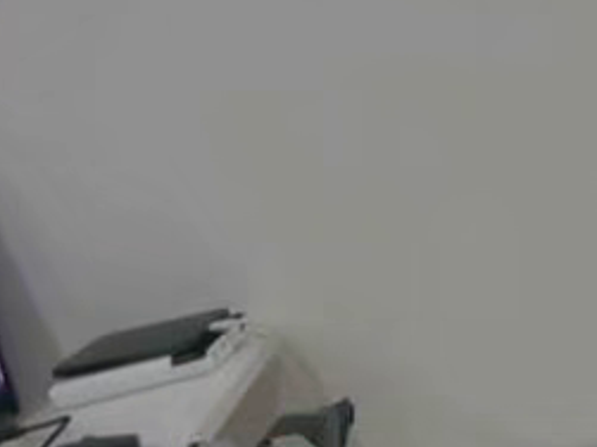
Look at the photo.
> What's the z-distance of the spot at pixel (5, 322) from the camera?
82.6 cm
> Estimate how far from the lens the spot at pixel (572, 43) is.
60.6 cm
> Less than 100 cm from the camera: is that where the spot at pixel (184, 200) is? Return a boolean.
true
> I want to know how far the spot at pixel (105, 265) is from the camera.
78.0 cm
